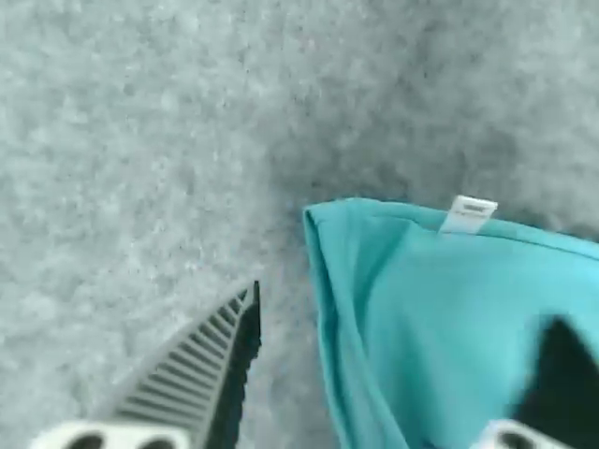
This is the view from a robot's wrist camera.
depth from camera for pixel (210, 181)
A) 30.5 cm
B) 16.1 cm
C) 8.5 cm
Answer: B
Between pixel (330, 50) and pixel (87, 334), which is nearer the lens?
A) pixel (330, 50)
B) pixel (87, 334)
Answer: A
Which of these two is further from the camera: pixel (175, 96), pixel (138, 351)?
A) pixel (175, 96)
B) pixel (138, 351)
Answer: B
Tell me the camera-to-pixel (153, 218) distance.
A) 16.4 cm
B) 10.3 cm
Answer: A
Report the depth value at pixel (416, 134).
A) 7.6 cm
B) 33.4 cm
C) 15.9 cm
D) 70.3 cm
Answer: C
